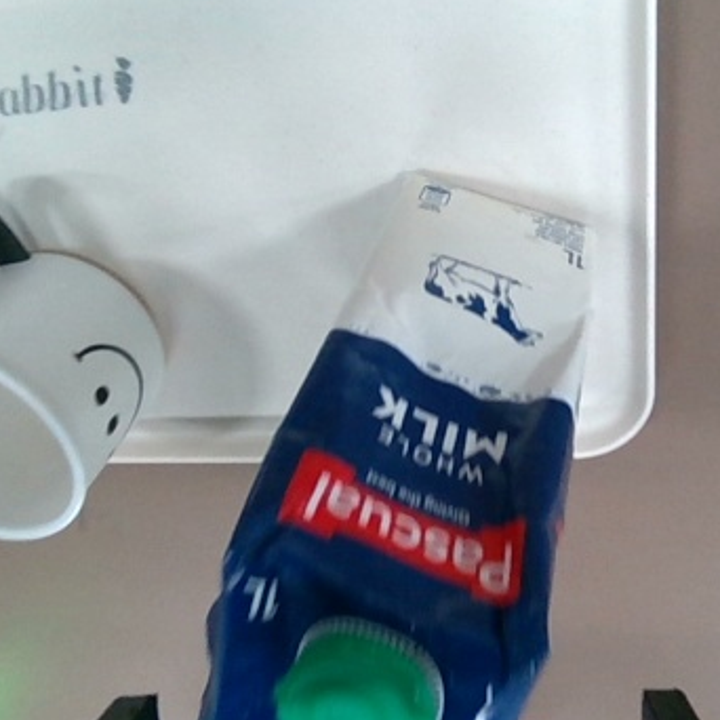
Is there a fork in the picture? No, there is no fork in view.
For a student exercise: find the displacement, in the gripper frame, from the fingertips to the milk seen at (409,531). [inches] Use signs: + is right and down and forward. [+0, -1, +1]
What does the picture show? A blue and white Pascual whole milk carton with a green cap is tilted over a white tray, next to a white mug with a smiley face.
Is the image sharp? Slightly blurry, especially near the bottom.
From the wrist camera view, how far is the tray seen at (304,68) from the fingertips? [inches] 9
